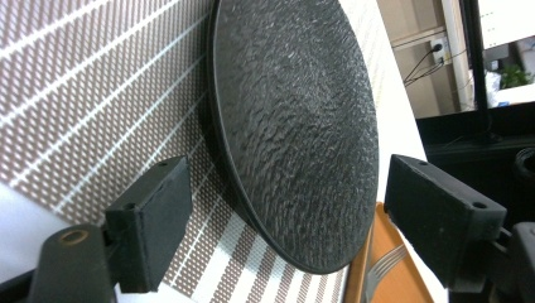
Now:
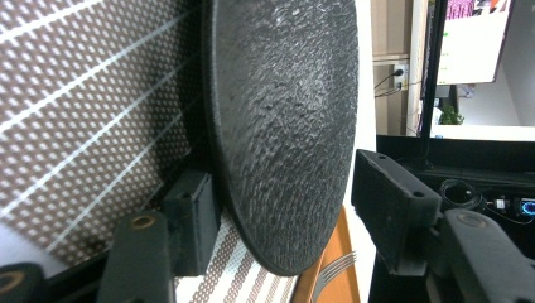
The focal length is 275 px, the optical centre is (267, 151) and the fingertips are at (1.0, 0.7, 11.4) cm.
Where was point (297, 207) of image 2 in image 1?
[326, 214]
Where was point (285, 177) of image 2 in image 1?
[310, 191]
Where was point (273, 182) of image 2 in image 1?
[297, 198]
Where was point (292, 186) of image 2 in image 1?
[318, 197]
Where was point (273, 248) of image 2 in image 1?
[304, 252]
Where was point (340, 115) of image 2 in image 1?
[358, 122]
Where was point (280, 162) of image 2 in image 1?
[304, 177]
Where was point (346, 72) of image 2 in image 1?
[356, 82]
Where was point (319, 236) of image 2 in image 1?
[355, 236]
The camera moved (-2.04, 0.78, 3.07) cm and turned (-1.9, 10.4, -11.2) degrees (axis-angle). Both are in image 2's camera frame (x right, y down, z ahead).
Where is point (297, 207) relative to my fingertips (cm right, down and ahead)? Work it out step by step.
In image 1: (326, 214)
Lens distortion: small
Without the rotation = (326, 214) rotated by (1.9, -10.4, 11.2) degrees = (263, 209)
Shift in x = 263 − 297 = -34 px
Pixels from centre = 263 − 267 = -4 px
Depth = (focal length × move right − pixels from centre × move ahead) / shift = (275 × (-2.04) − (-4) × 3.07) / (-34) = (-561 − (-12.28)) / (-34) = -548.72 / (-34) = 16.1 cm
Right of the camera = (x − centre x) × depth / focal length = (297 − 267) × 16.1 / 275 = 1.8 cm
Down from the camera = (y − centre y) × depth / focal length = (207 − 151) × 16.1 / 275 = 3.3 cm
Offset = (right, down, depth) − fingertips = (1.8, 3.3, 16.1) − (1.0, 0.7, 11.4) = (0.8, 2.6, 4.7) cm
Between the fingers? no
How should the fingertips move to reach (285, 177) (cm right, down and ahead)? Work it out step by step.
In image 1: (310, 191)
Lens distortion: small
Without the rotation = (310, 191) rotated by (1.9, -10.4, 11.2) degrees = (252, 184)
Shift in x = 252 − 285 = -33 px
Pixels from centre = 252 − 267 = -15 px
Depth = (focal length × move right − pixels from centre × move ahead) / shift = (275 × (-2.04) − (-15) × 3.07) / (-33) = (-561 − (-46.05)) / (-33) = -514.95 / (-33) = 15.6 cm
Right of the camera = (x − centre x) × depth / focal length = (285 − 267) × 15.6 / 275 = 1.0 cm
Down from the camera = (y − centre y) × depth / focal length = (177 − 151) × 15.6 / 275 = 1.5 cm
Offset = (right, down, depth) − fingertips = (1.0, 1.5, 15.6) − (1.0, 0.7, 11.4) = (0.0, 0.8, 4.2) cm
Between the fingers? no
